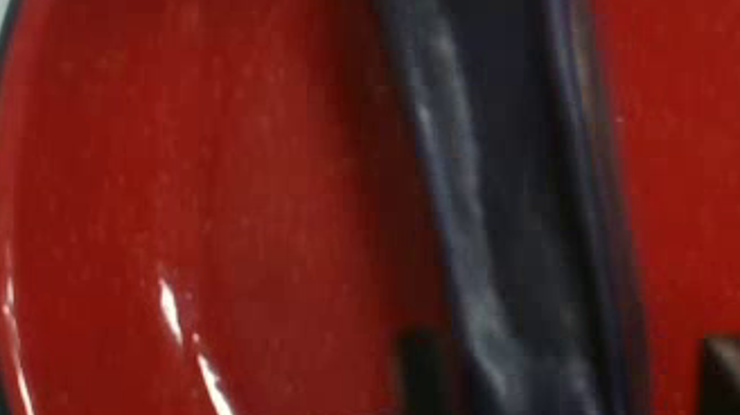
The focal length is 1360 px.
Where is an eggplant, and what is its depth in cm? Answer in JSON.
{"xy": [490, 66], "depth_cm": 24.1}
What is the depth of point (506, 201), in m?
0.236
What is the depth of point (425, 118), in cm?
24.1
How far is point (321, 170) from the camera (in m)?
0.253
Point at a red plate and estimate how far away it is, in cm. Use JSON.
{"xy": [186, 181], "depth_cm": 25.5}
